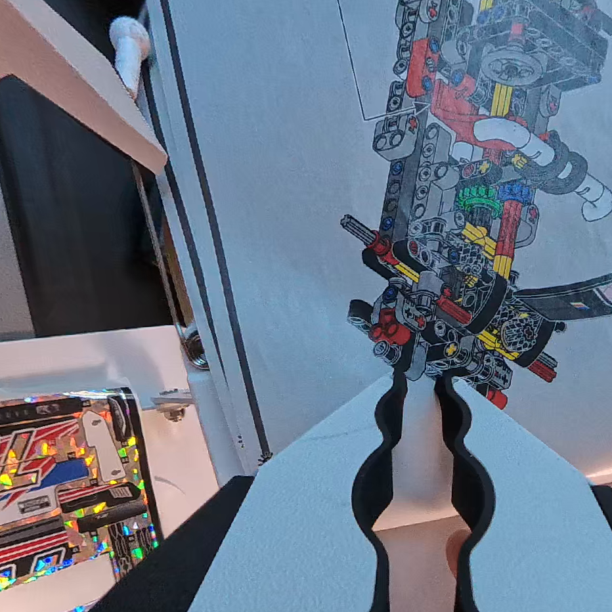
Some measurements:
What's the depth of the surface at (269, 238) in this frame (mm)? Answer in JSON. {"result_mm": 166}
Compute the depth of the surface at (274, 436) in camera coordinates. In mm, please. Answer in JSON. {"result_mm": 155}
Along the viewing direction, how far away is the surface at (261, 397) (mm)? Answer in JSON. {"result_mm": 158}
The surface at (54, 27) — depth (mm)? Answer in JSON. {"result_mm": 139}
Is it the surface at (347, 397) or the surface at (203, 126) that's farther from the camera? Answer in JSON. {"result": "surface at (203, 126)"}
